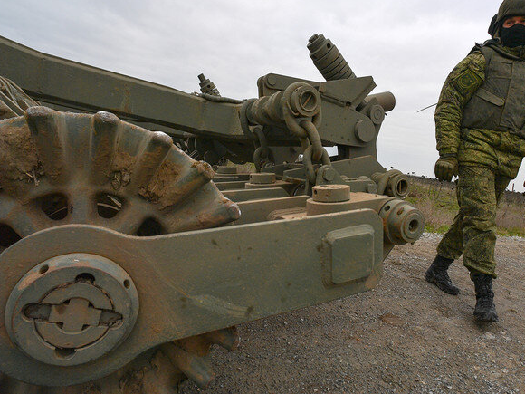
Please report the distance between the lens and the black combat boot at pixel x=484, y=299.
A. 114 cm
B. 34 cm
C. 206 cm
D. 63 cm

C

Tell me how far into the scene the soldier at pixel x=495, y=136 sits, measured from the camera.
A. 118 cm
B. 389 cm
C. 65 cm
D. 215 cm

D

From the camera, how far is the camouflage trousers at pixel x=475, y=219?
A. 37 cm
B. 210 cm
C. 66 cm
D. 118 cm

B

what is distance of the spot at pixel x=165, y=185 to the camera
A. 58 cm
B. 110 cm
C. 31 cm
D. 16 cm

B

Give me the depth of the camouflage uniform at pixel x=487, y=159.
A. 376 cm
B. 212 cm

B

